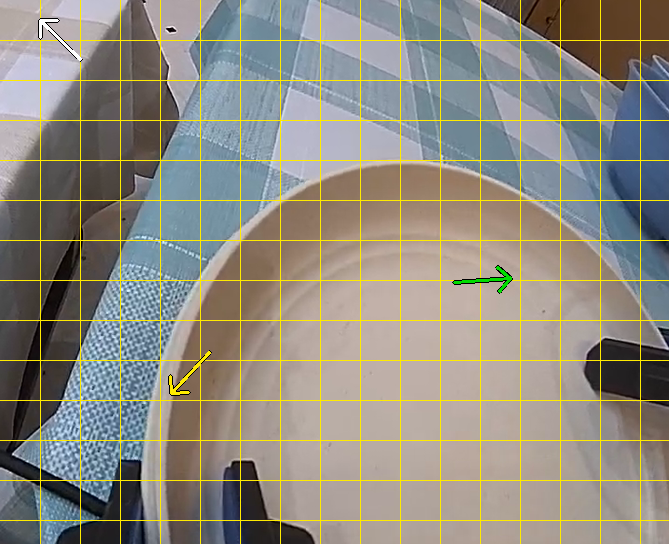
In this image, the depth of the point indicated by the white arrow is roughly 18.4 inches.
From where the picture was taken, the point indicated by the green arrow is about 9.5 inches away.
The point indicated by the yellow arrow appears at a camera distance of 5.0 inches.
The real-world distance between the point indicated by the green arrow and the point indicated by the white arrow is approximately 19.1 inches.
